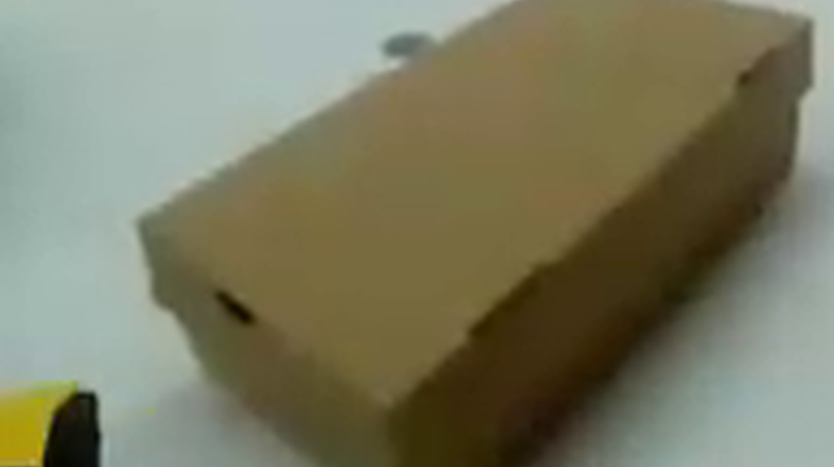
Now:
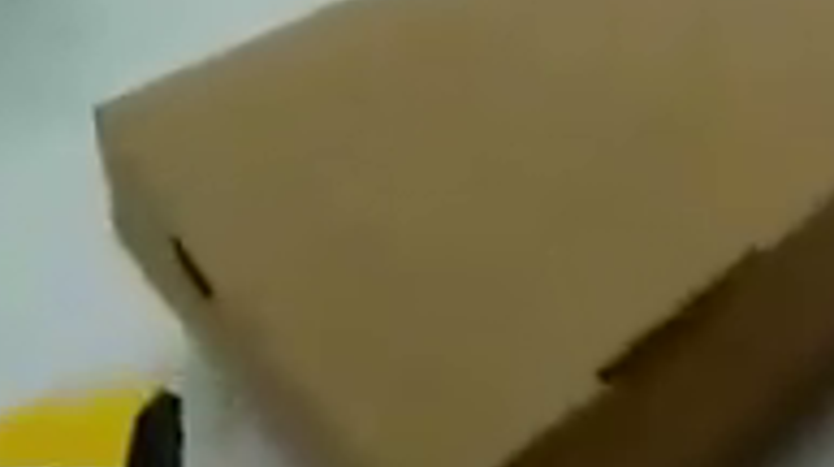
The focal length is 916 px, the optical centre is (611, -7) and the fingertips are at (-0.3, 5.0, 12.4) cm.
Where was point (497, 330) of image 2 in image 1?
[413, 313]
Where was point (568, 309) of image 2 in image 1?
[448, 295]
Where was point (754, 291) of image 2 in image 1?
[551, 287]
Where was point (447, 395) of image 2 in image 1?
[393, 336]
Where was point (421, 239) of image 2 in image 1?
[365, 274]
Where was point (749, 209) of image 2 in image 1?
[538, 240]
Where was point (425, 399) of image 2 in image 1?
[381, 338]
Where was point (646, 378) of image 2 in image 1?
[494, 336]
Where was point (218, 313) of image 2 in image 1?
[254, 330]
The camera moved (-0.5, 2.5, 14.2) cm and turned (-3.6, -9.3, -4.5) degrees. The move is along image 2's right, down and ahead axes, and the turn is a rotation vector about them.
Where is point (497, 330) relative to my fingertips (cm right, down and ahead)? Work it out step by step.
Match in image 1: (413, 313)
Lens distortion: too large to triangulate
Depth by eye: about 14.7 cm
Right of the camera: about -1.9 cm
Down from the camera: about 5.7 cm
From the fingertips = (right, down, depth) - fingertips = (-1.9, 5.7, 14.7) - (-0.3, 5.0, 12.4) = (-1.6, 0.7, 2.3) cm
Is that point where the fingertips would close? no
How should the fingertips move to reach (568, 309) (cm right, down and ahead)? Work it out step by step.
Match in image 1: (448, 295)
Lens distortion: too large to triangulate
Depth by eye: about 15.1 cm
Right of the camera: about -0.8 cm
Down from the camera: about 5.4 cm
From the fingertips = (right, down, depth) - fingertips = (-0.8, 5.4, 15.1) - (-0.3, 5.0, 12.4) = (-0.5, 0.4, 2.7) cm
Is that point where the fingertips would close? no
